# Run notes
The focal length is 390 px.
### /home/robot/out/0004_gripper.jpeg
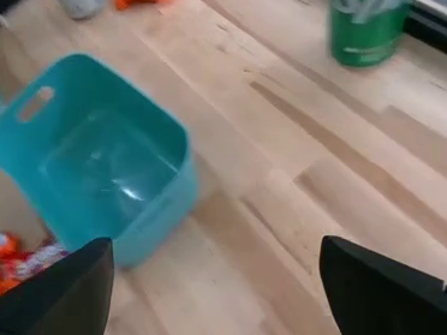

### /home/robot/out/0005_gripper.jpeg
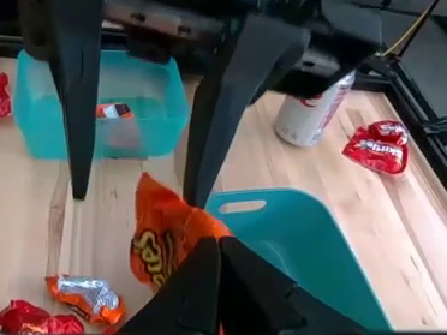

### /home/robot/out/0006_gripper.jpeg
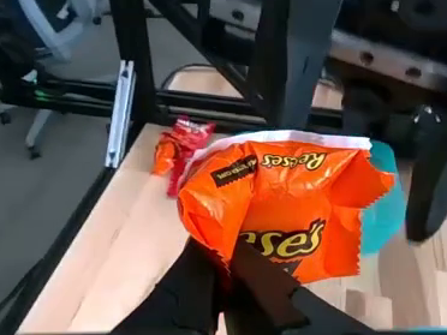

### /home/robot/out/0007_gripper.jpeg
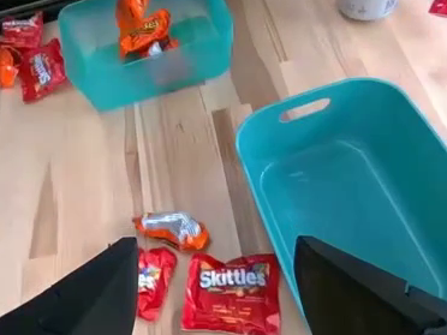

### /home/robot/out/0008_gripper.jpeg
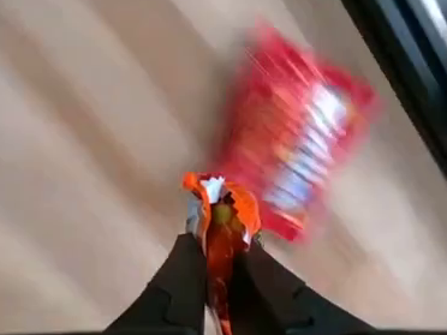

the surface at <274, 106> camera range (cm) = 17.6
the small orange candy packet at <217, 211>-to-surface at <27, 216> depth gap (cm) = 6.2
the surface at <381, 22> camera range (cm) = 19.1
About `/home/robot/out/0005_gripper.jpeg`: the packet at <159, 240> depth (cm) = 13.9
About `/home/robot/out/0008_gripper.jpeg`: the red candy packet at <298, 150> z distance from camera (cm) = 18.5
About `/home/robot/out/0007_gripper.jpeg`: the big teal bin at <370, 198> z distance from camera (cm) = 37.4
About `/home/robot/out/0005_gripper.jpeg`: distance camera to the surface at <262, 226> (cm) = 39.8
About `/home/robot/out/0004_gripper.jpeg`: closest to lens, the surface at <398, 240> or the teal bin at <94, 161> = surface at <398, 240>
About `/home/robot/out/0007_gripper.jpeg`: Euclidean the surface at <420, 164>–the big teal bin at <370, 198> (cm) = 5.7
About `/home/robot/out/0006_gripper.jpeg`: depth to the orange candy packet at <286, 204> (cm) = 10.5
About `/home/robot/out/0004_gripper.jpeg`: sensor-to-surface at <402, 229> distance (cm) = 32.2
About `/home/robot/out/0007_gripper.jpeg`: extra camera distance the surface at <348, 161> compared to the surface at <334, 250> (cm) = 29.7
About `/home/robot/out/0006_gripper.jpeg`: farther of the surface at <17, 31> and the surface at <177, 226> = surface at <17, 31>
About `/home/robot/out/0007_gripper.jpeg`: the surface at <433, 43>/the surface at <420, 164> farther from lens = surface at <433, 43>
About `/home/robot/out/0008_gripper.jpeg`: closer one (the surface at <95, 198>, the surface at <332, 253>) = surface at <95, 198>
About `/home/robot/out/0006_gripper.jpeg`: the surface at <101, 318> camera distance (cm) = 38.5
